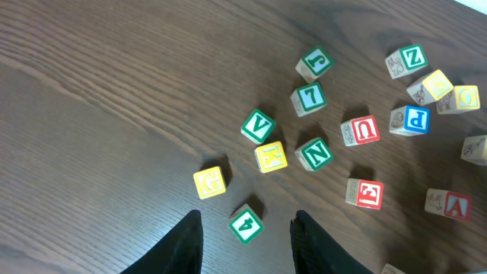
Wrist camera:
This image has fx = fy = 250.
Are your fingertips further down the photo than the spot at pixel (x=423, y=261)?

no

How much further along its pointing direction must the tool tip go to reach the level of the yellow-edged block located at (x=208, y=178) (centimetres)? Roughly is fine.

16

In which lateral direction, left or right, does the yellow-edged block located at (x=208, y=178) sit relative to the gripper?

left

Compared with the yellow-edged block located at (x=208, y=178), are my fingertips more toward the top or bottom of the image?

bottom

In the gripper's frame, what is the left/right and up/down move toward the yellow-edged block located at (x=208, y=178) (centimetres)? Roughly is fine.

4 left, 9 down

